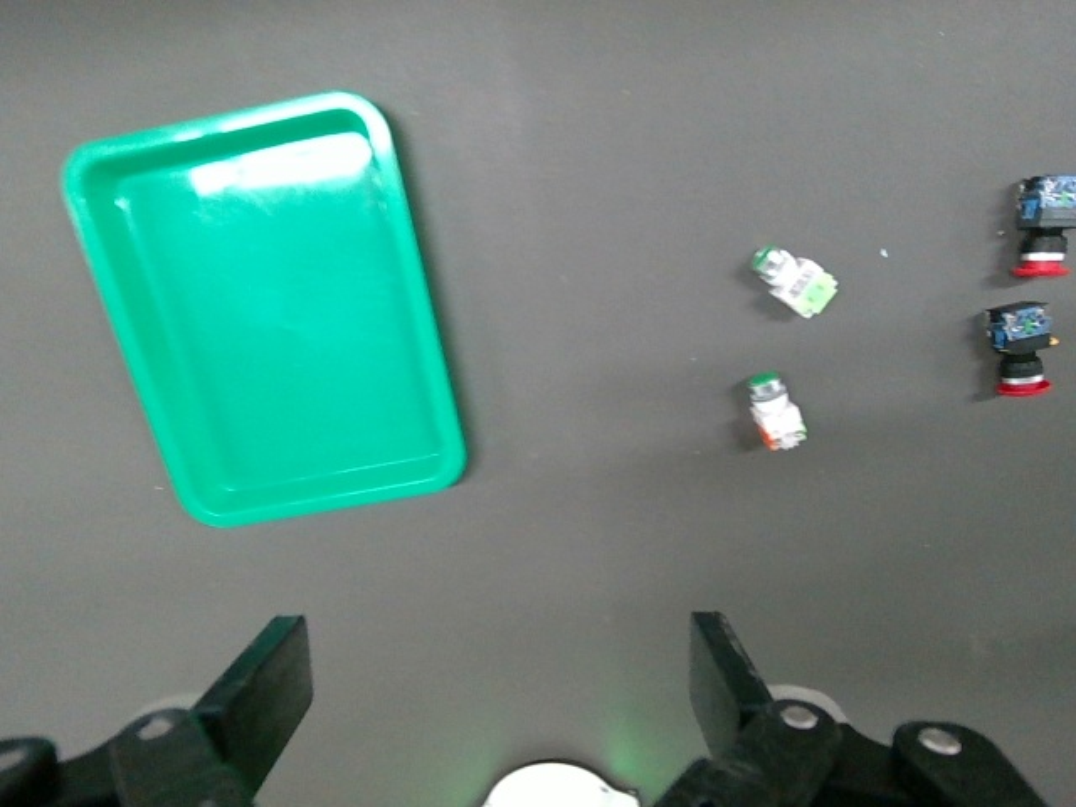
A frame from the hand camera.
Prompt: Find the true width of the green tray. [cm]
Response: approx. 26.3 cm

